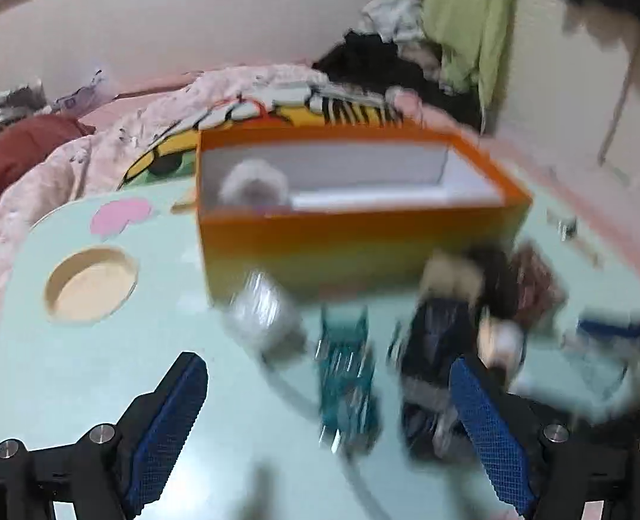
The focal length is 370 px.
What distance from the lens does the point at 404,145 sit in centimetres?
32.4

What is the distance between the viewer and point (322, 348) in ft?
0.617

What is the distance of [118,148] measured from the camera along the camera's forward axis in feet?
2.437

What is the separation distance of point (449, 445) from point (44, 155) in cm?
97.9

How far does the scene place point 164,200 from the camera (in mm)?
305

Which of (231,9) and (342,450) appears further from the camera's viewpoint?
(231,9)

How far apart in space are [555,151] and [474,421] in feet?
3.926

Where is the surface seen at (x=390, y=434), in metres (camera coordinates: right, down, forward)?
(0.036, 0.088, 0.168)

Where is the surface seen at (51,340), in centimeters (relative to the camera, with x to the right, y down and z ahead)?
(-17.4, 5.2, 18.5)

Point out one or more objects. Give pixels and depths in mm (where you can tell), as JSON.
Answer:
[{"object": "orange box", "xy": [359, 230], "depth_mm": 202}, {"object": "teal toy car", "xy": [348, 386], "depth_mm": 164}, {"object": "pale green table", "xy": [90, 373], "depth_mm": 174}, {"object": "crumpled clear wrapper", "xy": [262, 313]}, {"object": "white fluffy ball", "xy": [254, 187], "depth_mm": 281}]

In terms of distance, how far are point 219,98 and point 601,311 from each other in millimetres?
903

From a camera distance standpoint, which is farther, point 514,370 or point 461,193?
point 461,193

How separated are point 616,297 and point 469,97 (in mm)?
1109

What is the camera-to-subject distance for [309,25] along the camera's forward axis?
1265mm

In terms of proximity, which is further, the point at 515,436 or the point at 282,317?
the point at 282,317

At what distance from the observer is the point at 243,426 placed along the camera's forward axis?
166 mm

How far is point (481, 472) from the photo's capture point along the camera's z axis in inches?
5.93

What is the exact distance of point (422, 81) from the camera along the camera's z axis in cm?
113.5
